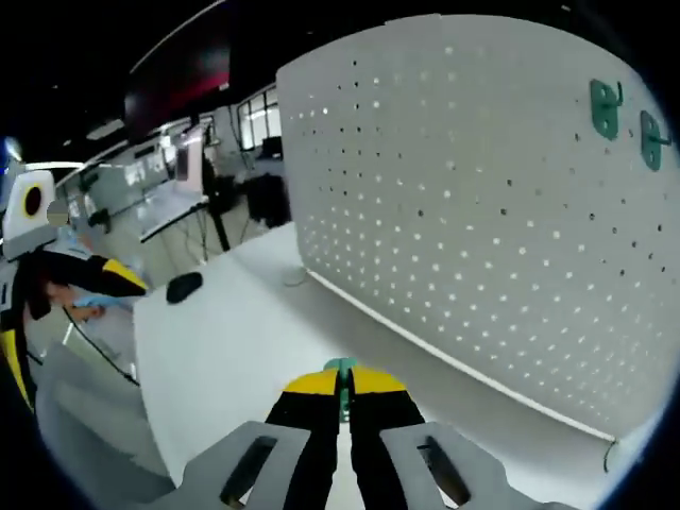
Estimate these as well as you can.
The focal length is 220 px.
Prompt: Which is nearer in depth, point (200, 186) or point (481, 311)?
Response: point (481, 311)

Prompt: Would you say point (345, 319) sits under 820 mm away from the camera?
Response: yes

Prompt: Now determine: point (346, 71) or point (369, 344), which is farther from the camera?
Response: point (369, 344)

